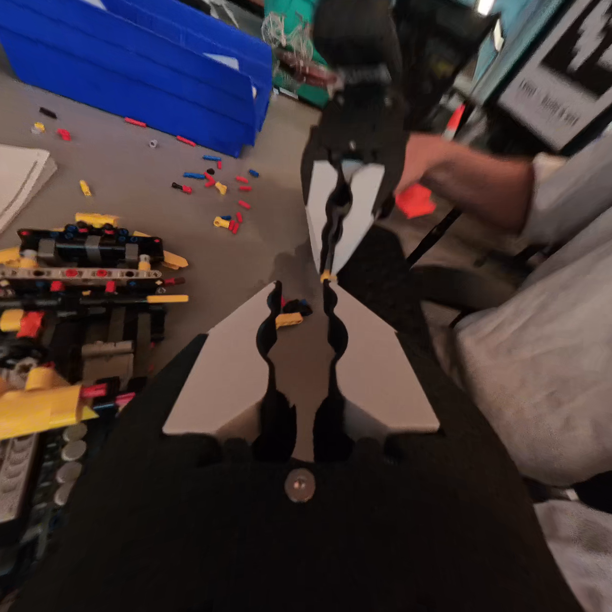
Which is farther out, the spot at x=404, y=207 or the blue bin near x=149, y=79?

The spot at x=404, y=207, it's more distant.

